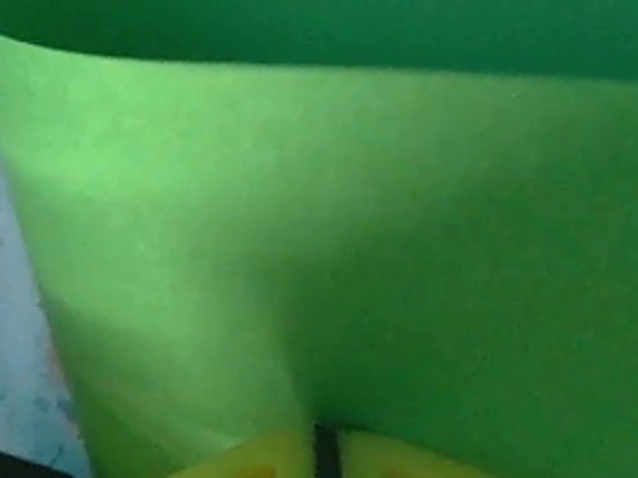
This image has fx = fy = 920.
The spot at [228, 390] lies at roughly 9.8 cm from the camera.
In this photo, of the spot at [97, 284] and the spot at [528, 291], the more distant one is the spot at [97, 284].
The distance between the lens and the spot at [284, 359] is 9.2 cm.
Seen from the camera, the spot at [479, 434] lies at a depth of 8.8 cm.
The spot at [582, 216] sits 7.4 cm from the camera.
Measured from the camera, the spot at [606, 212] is 7.3 cm away.
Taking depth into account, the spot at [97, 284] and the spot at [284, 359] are 2.3 cm apart.
